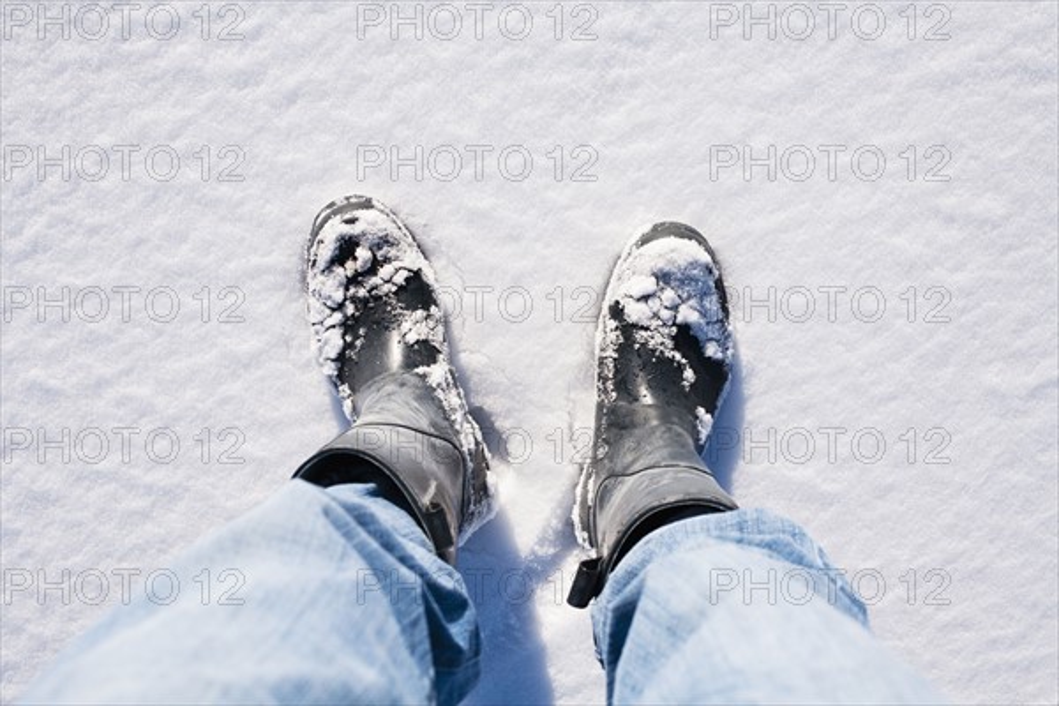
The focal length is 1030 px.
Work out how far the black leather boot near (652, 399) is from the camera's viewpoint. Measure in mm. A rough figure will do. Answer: 796
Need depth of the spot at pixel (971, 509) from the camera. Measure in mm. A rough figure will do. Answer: 811
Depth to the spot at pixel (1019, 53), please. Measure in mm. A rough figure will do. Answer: 806
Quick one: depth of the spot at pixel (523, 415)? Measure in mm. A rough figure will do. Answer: 817
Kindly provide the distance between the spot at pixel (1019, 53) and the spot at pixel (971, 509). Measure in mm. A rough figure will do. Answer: 358
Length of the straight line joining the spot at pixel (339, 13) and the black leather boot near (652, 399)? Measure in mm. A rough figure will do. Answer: 391
